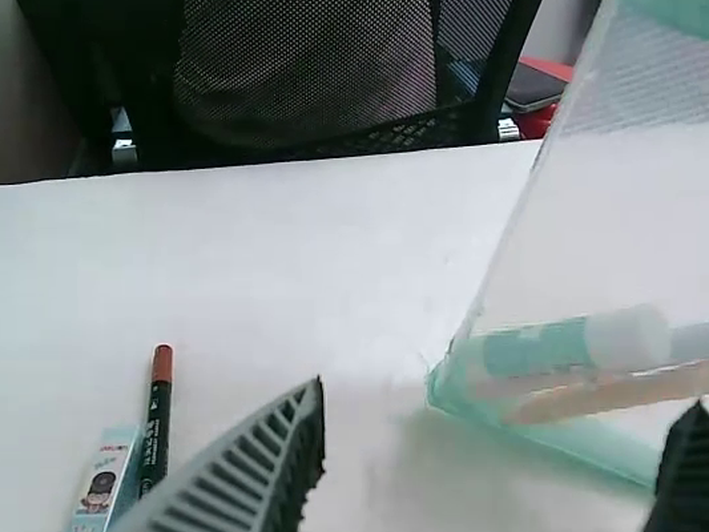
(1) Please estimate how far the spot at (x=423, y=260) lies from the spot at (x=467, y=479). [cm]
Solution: I'd say 15.9 cm.
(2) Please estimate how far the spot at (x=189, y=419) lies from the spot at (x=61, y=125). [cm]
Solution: I'd say 120.1 cm.
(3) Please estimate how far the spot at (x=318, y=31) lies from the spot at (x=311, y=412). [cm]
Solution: I'd say 56.8 cm.
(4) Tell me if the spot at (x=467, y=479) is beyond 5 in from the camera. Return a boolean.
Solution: true
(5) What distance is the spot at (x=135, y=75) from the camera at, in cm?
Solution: Roughly 63.3 cm from the viewpoint.
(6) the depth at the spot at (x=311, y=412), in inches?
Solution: Roughly 4.5 in from the viewpoint.
